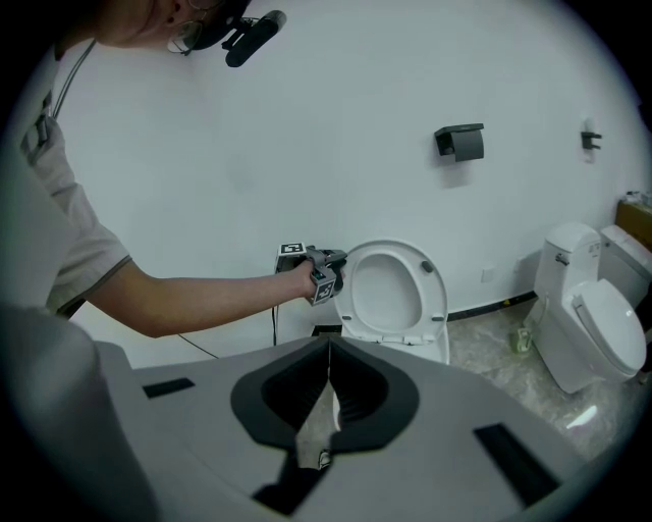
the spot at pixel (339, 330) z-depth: 1185 millimetres.
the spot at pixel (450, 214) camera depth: 574 millimetres.
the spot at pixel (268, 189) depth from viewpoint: 748 millimetres.
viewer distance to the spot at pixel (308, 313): 1167 millimetres.
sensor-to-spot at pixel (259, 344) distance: 744 millimetres.
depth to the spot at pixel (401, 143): 497 millimetres.
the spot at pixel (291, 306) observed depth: 1058 millimetres.
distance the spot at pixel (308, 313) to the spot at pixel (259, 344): 479 millimetres.
